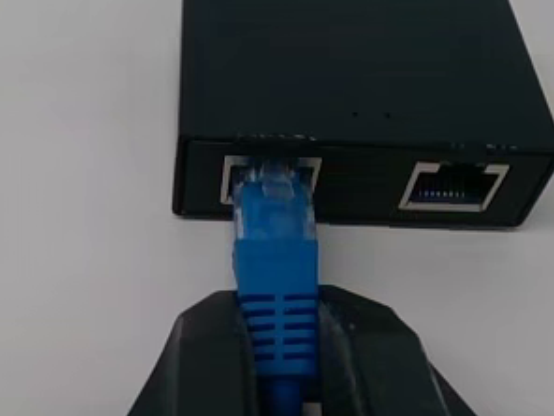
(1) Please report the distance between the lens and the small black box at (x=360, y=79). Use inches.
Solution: Approximately 4.3 in.
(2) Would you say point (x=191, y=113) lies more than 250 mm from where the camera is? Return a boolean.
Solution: False
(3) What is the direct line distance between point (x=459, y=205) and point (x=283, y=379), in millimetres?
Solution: Approximately 48 mm.
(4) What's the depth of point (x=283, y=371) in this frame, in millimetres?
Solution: Approximately 87 mm.
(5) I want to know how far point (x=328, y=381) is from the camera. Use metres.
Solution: Approximately 0.079 m.
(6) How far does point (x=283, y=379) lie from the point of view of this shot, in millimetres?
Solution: Approximately 87 mm.
